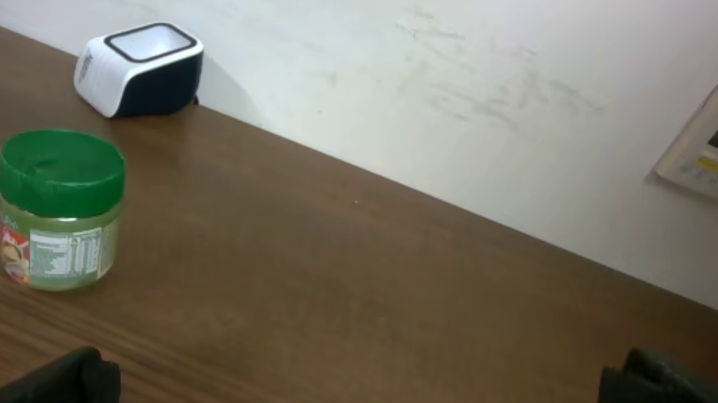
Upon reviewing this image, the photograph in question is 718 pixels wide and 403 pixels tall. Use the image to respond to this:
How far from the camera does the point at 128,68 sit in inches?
18.95

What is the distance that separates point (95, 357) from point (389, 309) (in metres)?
0.335

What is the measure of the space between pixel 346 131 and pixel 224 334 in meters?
0.369

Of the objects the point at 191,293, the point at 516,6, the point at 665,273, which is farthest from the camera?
the point at 665,273

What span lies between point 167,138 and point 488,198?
418 mm

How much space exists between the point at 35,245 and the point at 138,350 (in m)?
0.086

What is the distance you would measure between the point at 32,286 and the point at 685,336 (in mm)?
680

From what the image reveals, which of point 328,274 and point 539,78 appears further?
point 539,78

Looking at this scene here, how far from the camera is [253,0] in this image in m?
0.562

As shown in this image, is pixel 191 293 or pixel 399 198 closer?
pixel 191 293

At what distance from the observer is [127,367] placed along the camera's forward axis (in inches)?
10.26

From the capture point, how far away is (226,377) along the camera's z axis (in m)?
0.281

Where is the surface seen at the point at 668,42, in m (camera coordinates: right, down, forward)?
(0.350, -0.181, 0.544)

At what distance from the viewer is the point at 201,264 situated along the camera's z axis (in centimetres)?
36.0

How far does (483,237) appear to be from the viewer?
597 mm

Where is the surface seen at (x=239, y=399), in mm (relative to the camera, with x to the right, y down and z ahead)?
(-71, 118, 272)

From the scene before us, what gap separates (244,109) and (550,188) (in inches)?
16.57

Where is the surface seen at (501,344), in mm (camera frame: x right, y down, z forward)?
(127, 128, 420)

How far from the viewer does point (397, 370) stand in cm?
34.4

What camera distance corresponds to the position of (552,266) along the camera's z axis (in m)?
0.603

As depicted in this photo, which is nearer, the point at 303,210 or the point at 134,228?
the point at 134,228

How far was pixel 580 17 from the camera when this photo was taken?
54.0cm

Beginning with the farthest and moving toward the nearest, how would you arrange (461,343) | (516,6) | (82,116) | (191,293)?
1. (516,6)
2. (82,116)
3. (461,343)
4. (191,293)
